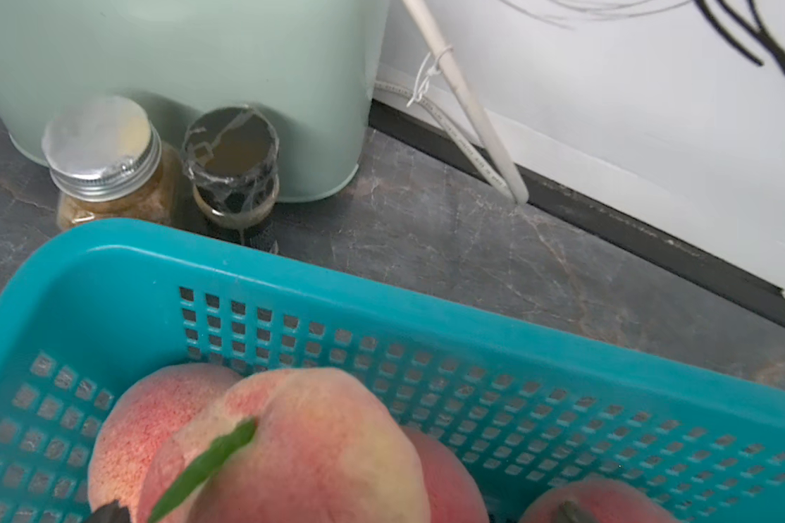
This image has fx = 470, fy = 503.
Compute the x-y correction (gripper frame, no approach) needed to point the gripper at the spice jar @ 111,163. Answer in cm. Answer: Left: 9.0cm and up: 2.1cm.
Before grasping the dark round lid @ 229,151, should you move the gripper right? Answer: No.
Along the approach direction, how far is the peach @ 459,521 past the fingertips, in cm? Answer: 4.6cm.
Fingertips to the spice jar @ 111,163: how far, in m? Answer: 0.142m.
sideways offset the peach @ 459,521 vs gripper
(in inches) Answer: Right: 1.7in.
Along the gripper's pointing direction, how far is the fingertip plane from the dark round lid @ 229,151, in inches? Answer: 5.0in.
